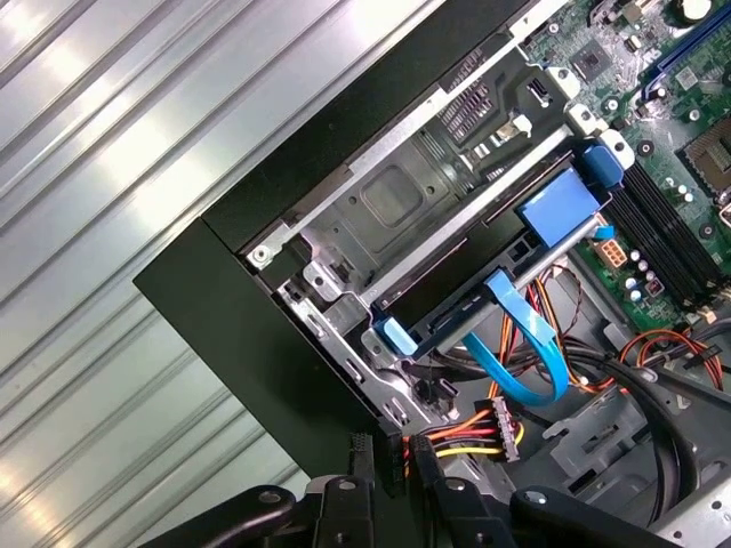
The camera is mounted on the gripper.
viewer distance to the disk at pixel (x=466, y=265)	18.6 cm
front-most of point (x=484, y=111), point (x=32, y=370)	Point (x=484, y=111)
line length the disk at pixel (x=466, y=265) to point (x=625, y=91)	22.7 cm
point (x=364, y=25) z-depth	32.5 cm
